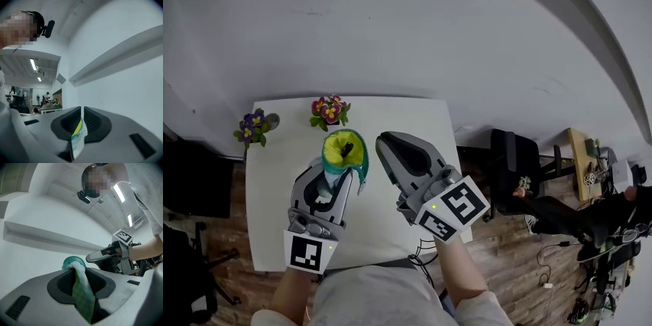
1. distance camera the spot at (116,241)
A: 0.248 meters
B: 0.137 meters
B
2. I'd like the distance from the camera to the spot at (83,206).
A: 1.063 meters
B: 2.396 meters
C: 1.596 meters
D: 0.708 meters
C
3. Between the spot at (80,234) and the spot at (114,253), which is nearer the lens?
A: the spot at (114,253)
B: the spot at (80,234)
A
4. As seen in the photo, which lies farther from the camera: the spot at (76,204) or the spot at (55,236)?
A: the spot at (76,204)
B: the spot at (55,236)
A
5. distance from the spot at (114,253) to the spot at (116,241)?
A: 0.065 meters
B: 0.015 meters
C: 0.025 meters
D: 0.040 meters
D
6. Checking: how far is the spot at (71,211) from my camera right now?
A: 1.952 meters
B: 1.071 meters
C: 0.587 meters
B
